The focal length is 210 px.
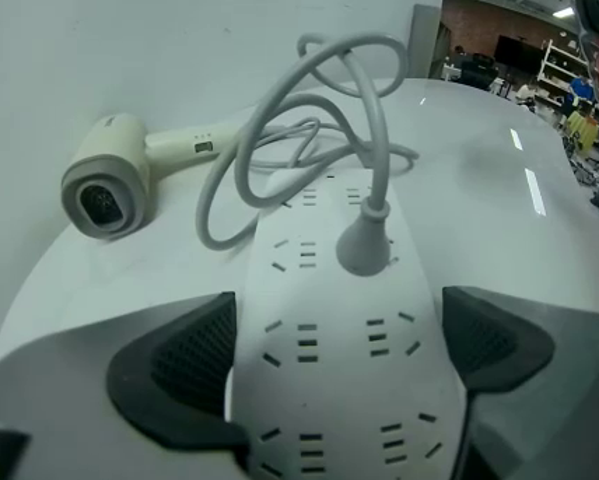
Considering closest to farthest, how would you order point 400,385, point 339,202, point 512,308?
point 512,308 → point 400,385 → point 339,202

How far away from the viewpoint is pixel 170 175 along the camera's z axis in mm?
208

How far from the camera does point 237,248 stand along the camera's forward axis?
0.152 meters

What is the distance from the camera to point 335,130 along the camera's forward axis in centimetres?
23.8

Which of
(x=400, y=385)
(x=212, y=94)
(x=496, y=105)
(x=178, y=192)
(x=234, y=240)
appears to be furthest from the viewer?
(x=496, y=105)

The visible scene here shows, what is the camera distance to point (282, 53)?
284 millimetres

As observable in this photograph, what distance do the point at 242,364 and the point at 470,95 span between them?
2.206ft

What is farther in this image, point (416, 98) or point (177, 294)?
point (416, 98)

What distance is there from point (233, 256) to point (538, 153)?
437 millimetres

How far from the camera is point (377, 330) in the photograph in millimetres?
87

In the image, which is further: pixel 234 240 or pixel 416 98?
pixel 416 98

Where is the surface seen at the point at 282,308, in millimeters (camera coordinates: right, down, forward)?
(-8, 32, 100)

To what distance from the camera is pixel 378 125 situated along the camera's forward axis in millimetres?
63

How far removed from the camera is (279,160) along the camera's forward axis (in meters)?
0.210

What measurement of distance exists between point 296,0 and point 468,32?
599.6 cm

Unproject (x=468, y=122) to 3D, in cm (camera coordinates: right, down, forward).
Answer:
(28.3, -19.1, 24.6)

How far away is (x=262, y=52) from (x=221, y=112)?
120 mm

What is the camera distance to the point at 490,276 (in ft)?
0.363

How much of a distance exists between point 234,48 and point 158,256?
286 mm

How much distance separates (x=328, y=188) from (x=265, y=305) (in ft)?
0.243

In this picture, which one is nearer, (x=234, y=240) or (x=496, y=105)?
(x=234, y=240)

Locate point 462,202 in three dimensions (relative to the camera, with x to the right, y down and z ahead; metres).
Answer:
(0.144, -0.028, 0.151)

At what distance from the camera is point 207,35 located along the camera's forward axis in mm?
190
